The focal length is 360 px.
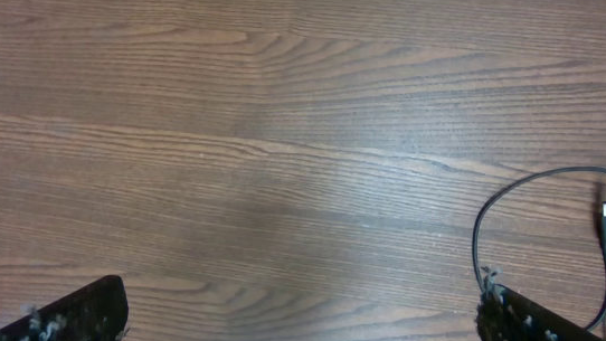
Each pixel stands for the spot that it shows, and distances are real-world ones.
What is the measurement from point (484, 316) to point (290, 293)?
32.0cm

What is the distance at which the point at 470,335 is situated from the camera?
0.38 meters

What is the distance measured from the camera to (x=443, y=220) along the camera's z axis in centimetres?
38.6

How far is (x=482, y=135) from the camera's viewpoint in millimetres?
390

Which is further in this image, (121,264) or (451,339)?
(121,264)

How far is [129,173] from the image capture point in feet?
1.37

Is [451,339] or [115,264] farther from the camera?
[115,264]

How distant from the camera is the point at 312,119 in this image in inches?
15.95

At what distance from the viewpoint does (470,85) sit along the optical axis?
39.5 cm

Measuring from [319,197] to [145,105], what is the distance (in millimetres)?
226

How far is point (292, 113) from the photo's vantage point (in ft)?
1.34

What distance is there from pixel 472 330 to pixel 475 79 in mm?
268

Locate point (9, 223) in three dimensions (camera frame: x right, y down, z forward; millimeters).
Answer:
(-342, 61, 424)

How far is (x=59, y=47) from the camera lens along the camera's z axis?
0.44m

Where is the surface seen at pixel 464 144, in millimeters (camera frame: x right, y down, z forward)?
(175, -28, 390)

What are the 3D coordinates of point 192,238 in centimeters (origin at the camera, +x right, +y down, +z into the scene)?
(-12.2, 7.6, 40.5)

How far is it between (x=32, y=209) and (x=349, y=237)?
366mm

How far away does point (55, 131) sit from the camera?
16.83 inches

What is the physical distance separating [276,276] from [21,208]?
1.013 ft

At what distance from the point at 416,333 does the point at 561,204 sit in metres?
0.21

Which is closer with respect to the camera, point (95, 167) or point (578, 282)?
point (578, 282)
